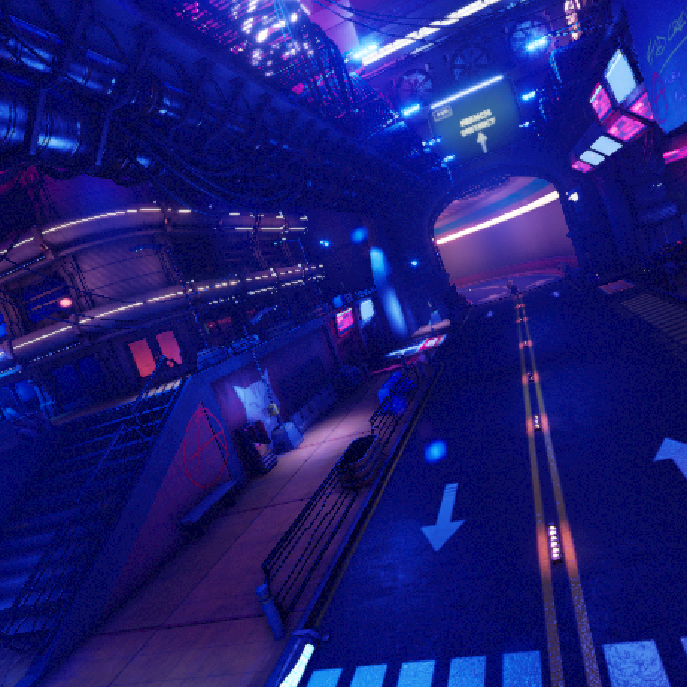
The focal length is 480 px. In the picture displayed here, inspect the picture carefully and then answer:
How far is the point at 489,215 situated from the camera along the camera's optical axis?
66402 mm

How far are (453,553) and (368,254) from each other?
38.0 metres

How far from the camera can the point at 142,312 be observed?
25.9 m

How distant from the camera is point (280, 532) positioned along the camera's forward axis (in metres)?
13.9

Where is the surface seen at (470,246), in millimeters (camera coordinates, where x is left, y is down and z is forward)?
(-20423, -15532, 73829)

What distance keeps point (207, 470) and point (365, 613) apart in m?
9.63

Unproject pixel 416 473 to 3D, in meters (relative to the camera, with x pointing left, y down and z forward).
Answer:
(-2.32, 3.99, 14.74)

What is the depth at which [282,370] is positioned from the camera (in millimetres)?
24396

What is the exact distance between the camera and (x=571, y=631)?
7197 mm

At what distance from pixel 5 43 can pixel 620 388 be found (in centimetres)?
1721

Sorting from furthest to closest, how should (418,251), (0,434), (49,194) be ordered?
1. (418,251)
2. (49,194)
3. (0,434)

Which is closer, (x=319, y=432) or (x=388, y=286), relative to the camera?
(x=319, y=432)

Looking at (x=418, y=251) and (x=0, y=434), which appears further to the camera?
(x=418, y=251)

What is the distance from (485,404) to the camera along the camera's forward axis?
18.4m

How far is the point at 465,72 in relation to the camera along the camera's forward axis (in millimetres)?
41571

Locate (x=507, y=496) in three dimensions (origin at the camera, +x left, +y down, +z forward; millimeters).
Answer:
(-4065, 3755, 11481)

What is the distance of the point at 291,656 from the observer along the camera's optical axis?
8903mm

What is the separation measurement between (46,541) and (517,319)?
28.3 m

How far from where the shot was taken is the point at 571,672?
6569 millimetres

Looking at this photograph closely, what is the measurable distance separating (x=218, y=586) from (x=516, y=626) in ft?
24.9

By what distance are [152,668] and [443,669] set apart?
6.13m

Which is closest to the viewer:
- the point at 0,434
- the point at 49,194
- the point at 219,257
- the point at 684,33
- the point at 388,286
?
the point at 684,33

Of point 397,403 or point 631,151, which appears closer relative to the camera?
point 397,403
